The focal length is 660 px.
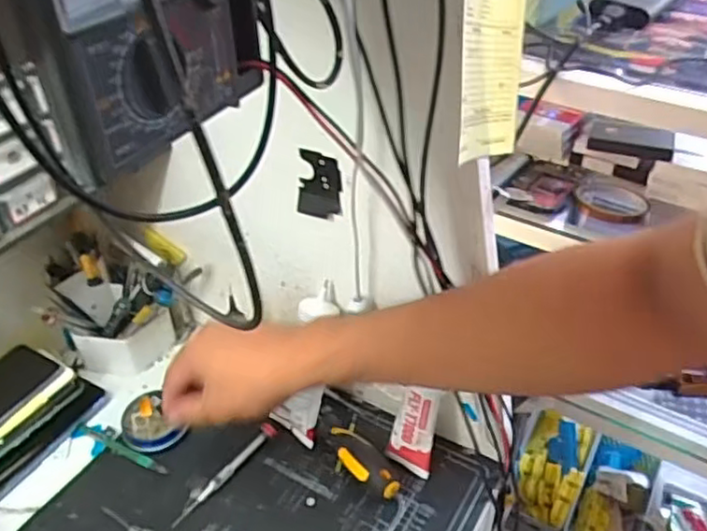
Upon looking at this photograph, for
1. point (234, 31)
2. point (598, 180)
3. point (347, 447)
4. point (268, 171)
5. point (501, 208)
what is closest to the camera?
point (234, 31)

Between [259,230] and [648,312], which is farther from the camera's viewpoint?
[259,230]

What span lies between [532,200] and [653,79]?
22.7cm

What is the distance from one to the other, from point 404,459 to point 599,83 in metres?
0.373

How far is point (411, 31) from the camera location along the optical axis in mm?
398

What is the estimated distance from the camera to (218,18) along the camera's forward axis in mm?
311

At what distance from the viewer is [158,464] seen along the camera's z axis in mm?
608

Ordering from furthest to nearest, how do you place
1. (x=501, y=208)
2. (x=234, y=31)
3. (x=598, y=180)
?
(x=598, y=180), (x=501, y=208), (x=234, y=31)

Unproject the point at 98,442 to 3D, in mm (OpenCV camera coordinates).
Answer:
(-243, 169, 629)

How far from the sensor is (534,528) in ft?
3.320

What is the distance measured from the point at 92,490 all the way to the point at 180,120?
16.38 inches

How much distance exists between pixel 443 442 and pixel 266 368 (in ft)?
0.779

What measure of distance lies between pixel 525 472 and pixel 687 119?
0.662m

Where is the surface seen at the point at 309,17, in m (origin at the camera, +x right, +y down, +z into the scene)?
(-0.027, -0.150, 0.398)

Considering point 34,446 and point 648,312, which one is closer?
point 648,312

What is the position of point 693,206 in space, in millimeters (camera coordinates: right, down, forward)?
(403, -70, 782)

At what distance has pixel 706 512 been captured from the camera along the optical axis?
97.6 cm

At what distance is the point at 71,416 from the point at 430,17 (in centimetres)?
50.4

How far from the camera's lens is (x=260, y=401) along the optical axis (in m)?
0.474

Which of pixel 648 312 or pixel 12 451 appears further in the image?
pixel 12 451

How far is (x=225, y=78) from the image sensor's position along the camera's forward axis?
0.332 metres

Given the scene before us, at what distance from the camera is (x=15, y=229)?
496 millimetres

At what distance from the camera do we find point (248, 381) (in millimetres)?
471
